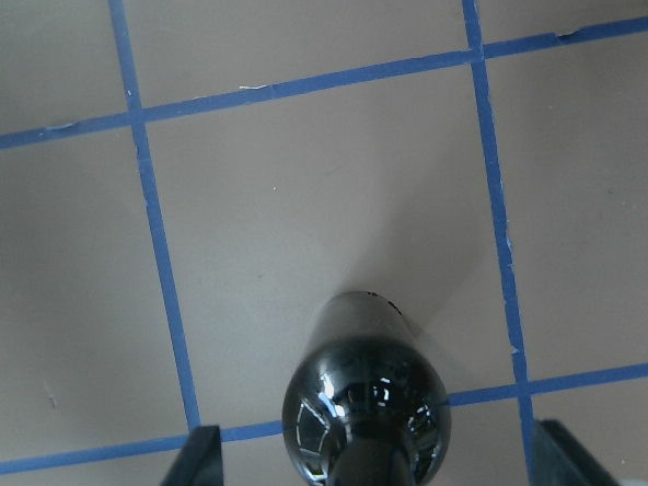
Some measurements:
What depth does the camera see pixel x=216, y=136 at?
around 36.0 cm
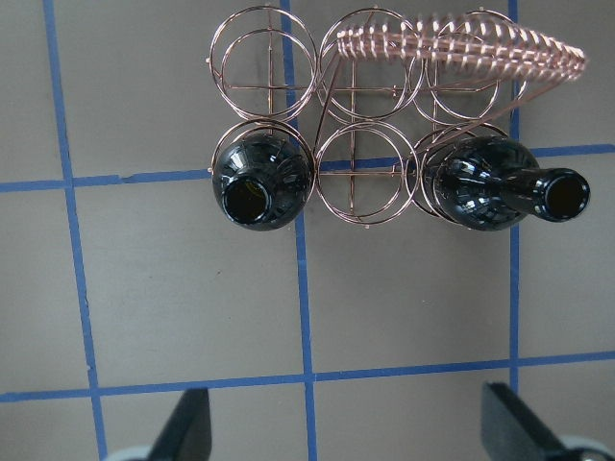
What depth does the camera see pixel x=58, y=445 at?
around 51.4 cm
